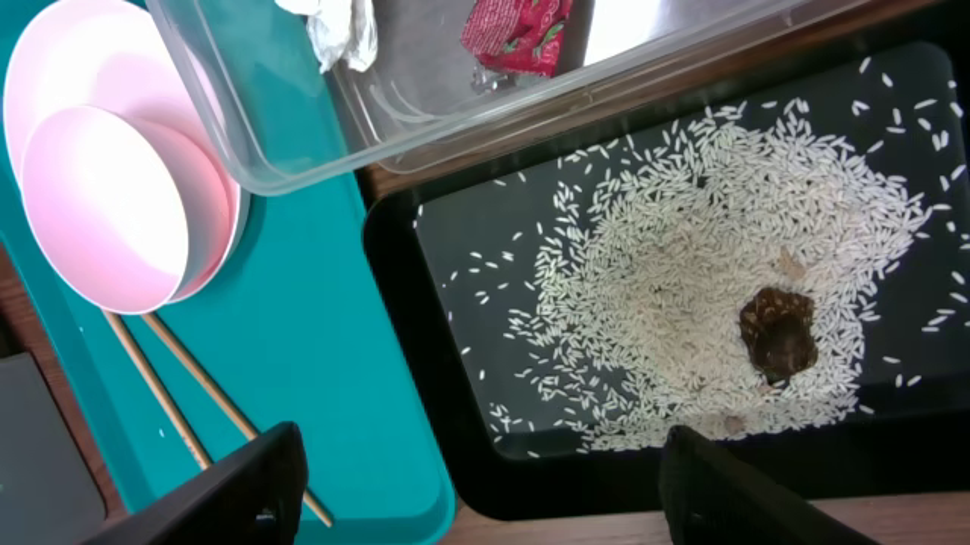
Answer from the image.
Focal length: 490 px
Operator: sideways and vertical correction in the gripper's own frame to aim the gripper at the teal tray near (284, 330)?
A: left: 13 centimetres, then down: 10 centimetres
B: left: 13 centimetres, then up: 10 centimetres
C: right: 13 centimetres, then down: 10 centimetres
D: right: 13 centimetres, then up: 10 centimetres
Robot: A
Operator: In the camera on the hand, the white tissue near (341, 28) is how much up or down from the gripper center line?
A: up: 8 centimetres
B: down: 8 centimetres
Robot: A
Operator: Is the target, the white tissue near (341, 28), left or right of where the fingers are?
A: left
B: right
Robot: A
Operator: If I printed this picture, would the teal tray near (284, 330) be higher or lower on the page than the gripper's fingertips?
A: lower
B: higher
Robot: B
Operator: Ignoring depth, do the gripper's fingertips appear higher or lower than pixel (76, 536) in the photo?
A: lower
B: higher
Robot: B
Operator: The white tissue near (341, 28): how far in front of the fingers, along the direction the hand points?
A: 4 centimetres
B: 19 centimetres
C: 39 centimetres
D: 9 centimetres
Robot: B
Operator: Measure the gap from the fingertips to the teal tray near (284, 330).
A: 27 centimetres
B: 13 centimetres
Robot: A
